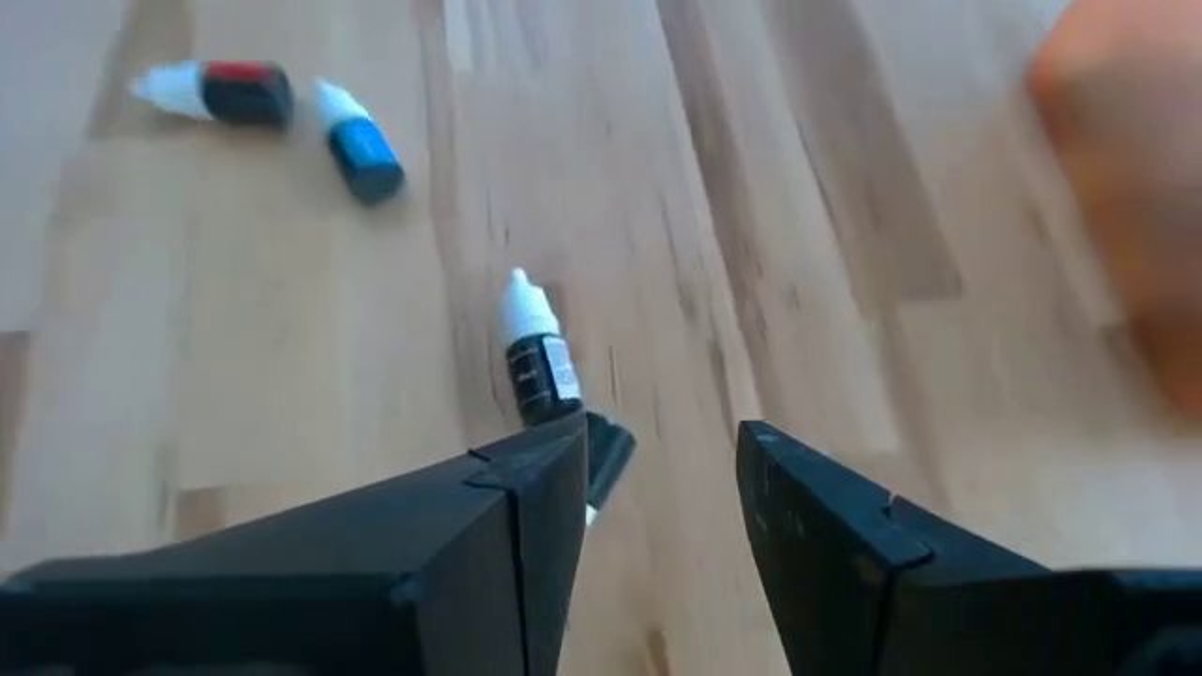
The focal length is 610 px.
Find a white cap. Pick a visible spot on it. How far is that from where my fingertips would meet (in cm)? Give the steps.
Where the fingertips would meet: pixel (671, 446), depth ~ 10.9 cm
White cap: pixel (528, 318), depth ~ 18.4 cm
Ahead = object depth - fingertip depth = 18.4 - 10.9 = 7.5 cm
Right of the fingertips ~ -3.6 cm
Down from the fingertips ~ -2.6 cm
Distance = sqrt(ahead**2 + right**2 + down**2) = sqrt(7.5**2 + (-3.6)**2 + (-2.6)**2) = 8.7 cm
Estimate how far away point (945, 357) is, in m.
0.210
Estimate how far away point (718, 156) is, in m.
0.231
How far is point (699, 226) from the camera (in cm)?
22.0
